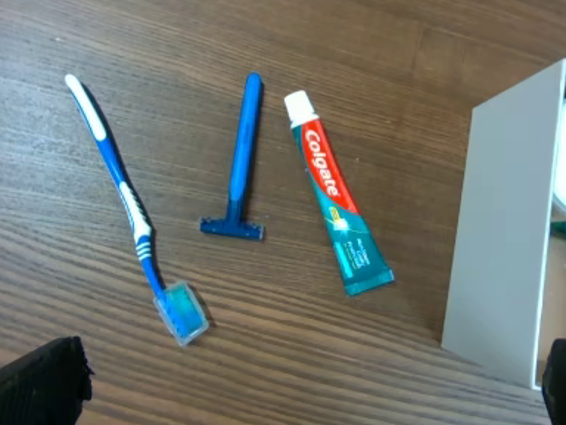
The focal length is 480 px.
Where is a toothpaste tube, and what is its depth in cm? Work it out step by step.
Pixel: (364, 270)
Edges: (297, 91), (371, 287)
Size in the image = √((371 − 297)² + (287 − 91)²) = 210 px
Real size ≈ 14.3 cm
Depth = focal length × real size ÷ size in the image = 480 × 14.3 ÷ 210 = 32.7 cm
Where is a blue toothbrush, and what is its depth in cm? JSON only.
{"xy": [174, 300], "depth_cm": 30.4}
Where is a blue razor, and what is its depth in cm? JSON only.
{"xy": [230, 226], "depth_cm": 31.7}
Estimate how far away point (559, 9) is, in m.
0.40
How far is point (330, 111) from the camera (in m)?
0.35
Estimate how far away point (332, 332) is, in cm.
33.1
